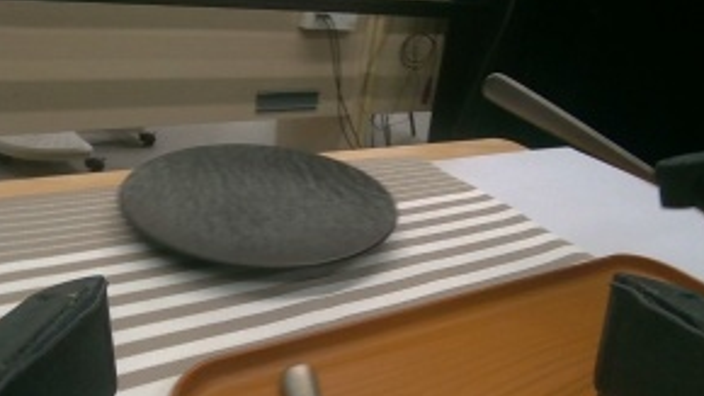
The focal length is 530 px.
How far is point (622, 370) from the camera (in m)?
0.087
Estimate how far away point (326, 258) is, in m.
0.335
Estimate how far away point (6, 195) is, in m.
0.449
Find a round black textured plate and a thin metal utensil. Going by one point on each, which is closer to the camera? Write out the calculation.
Round black textured plate: at (265, 207), depth ≈ 41.6 cm
Thin metal utensil: at (302, 392), depth ≈ 25.0 cm
Depths: 25.0 < 41.6
Closer: thin metal utensil
